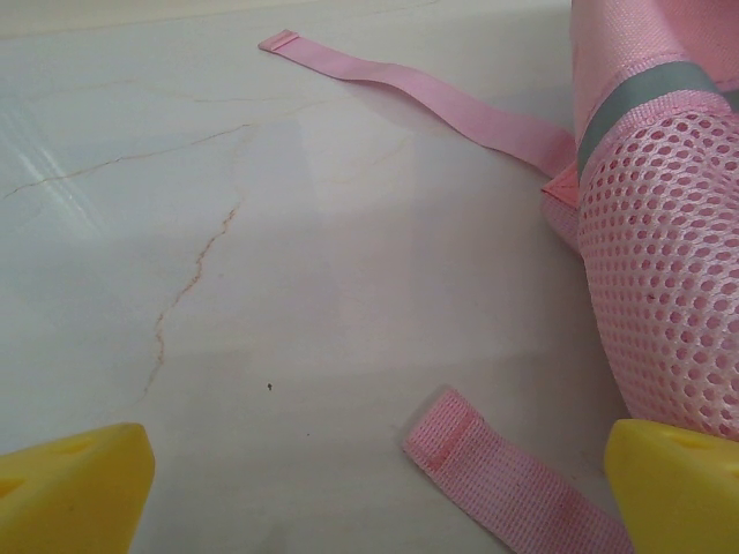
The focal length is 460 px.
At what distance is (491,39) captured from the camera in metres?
0.297

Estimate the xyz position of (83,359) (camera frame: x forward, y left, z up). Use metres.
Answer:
(0.174, 0.111, -0.032)

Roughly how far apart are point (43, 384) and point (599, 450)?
19.7 centimetres

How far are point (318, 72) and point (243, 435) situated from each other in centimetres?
23.0

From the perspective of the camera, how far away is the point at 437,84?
26.7cm

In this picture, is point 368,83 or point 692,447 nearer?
point 692,447

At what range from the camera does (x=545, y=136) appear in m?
0.227

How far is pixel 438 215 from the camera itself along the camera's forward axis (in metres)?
0.206

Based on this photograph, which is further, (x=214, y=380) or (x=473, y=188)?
(x=473, y=188)

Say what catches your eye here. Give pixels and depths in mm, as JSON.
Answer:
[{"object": "short pink webbing strap", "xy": [508, 479], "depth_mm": 137}, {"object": "long thin pink strap", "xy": [428, 98], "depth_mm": 259}]

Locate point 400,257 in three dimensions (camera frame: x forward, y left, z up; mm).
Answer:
(193, -13, 8)

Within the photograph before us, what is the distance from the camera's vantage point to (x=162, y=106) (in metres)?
0.280

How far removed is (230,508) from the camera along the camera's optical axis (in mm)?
139

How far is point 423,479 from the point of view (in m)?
0.140

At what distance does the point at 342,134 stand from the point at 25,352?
177 mm

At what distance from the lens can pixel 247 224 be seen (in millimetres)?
212

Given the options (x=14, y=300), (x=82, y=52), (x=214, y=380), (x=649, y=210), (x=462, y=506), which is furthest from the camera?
(x=82, y=52)

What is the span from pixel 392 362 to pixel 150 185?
161 millimetres
